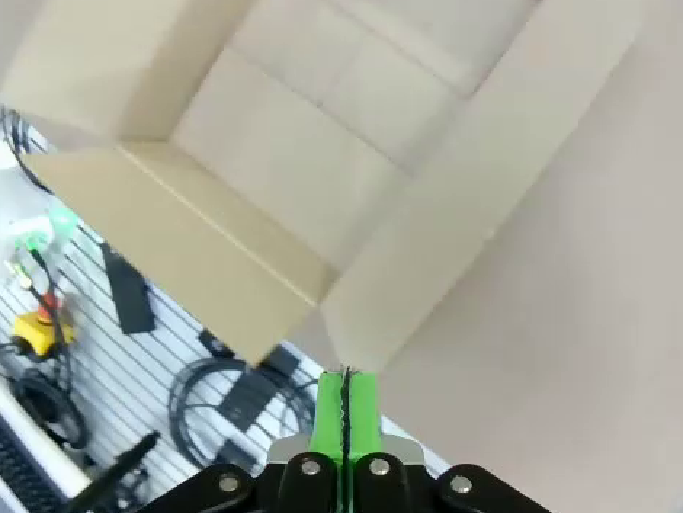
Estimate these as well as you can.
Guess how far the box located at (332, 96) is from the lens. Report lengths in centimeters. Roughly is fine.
51
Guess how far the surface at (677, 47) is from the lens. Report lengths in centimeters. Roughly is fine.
42
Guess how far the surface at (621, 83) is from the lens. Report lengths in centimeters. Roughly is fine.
44
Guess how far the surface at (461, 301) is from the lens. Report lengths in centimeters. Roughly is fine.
51
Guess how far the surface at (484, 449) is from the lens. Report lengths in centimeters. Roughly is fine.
53
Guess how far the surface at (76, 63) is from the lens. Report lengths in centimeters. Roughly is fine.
38
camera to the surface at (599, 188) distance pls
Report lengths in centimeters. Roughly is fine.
46
